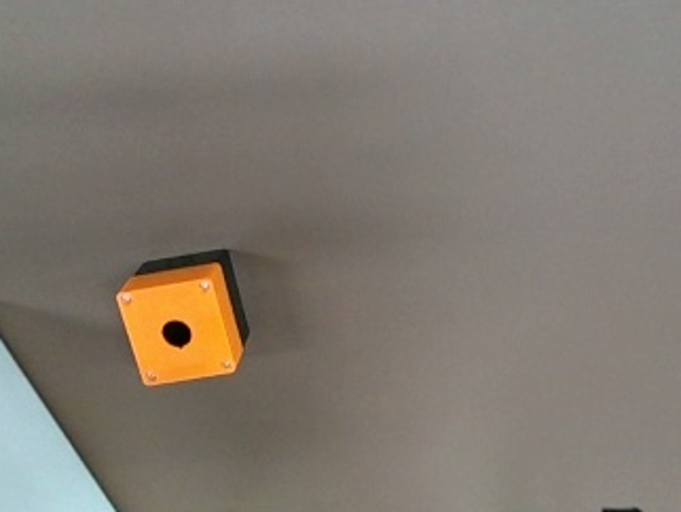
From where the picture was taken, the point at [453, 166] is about 25 inches away.
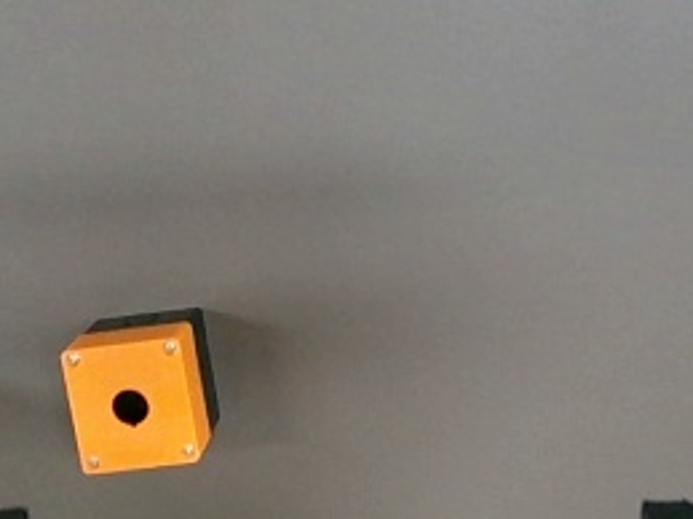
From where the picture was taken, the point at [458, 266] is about 26 inches away.
